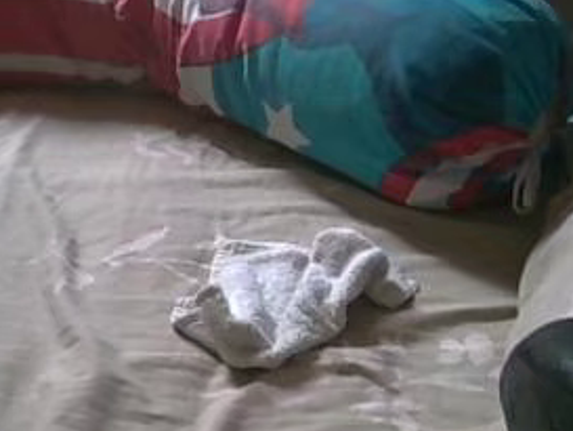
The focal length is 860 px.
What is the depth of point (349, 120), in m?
0.765
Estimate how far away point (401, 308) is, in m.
0.696
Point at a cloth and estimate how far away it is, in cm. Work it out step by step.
Pixel: (288, 295)
Edge pixels: (184, 335), (372, 243)
Span in pixels = sqrt((372 - 184)^2 + (335 - 243)^2) = 209 px
True span: about 17.3 cm
Distance from the camera = focal length * true span / span in pixels = 860 * 17.3 / 209 = 71.2 cm
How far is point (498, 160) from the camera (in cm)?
72.7
